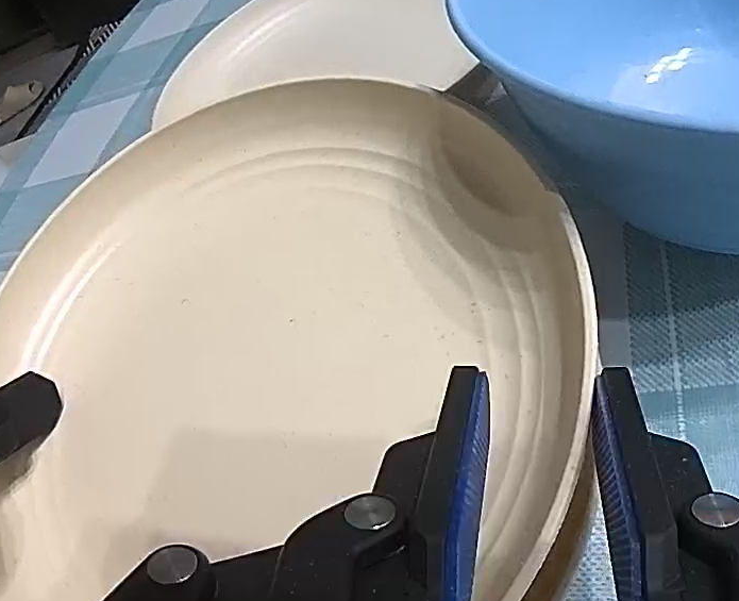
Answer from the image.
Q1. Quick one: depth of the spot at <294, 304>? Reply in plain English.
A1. Looking through the camera, the spot at <294, 304> is about 16.3 cm away.

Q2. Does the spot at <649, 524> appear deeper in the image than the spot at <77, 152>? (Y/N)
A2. N

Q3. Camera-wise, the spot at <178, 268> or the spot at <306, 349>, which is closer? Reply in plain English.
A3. Looking at the spot at <178, 268> and the spot at <306, 349>, what sits nearer the lens is the spot at <306, 349>.

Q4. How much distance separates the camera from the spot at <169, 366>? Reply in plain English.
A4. From the viewpoint of this photo, the spot at <169, 366> is 16.6 cm away.

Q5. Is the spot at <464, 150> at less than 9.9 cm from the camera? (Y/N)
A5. N

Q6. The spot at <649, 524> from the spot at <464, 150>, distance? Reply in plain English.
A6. The segment joining the spot at <649, 524> and the spot at <464, 150> has a length of 11.6 cm.

